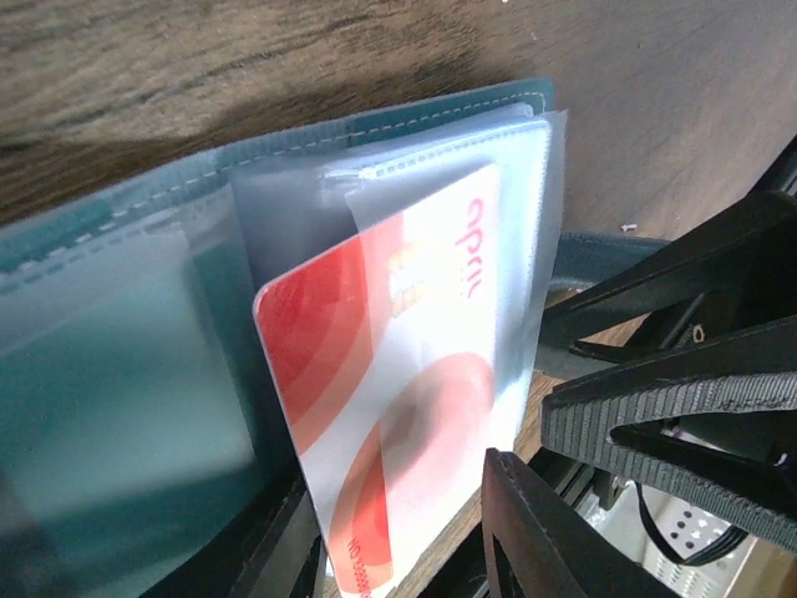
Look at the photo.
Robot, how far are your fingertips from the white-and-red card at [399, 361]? 2.7 centimetres.
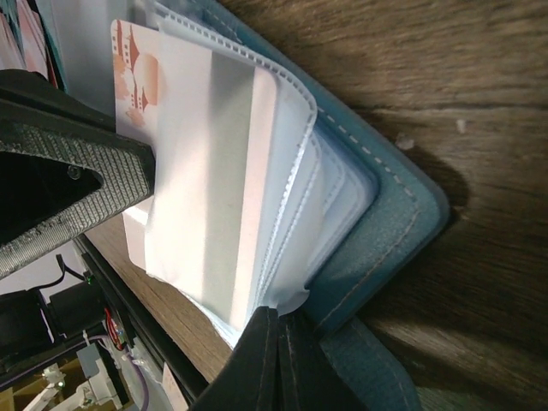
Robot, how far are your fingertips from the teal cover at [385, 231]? 5.0 centimetres.
